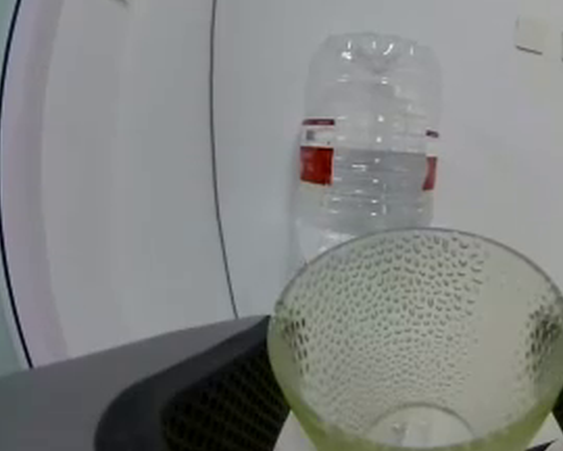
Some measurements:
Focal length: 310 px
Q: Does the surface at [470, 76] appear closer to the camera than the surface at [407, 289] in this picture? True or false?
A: false
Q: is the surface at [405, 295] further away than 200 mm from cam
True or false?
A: false
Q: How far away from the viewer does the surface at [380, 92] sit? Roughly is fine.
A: about 430 mm
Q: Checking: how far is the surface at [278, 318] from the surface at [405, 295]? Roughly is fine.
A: about 44 mm
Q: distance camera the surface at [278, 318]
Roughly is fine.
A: about 97 mm
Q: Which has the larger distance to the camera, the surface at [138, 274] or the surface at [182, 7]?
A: the surface at [138, 274]
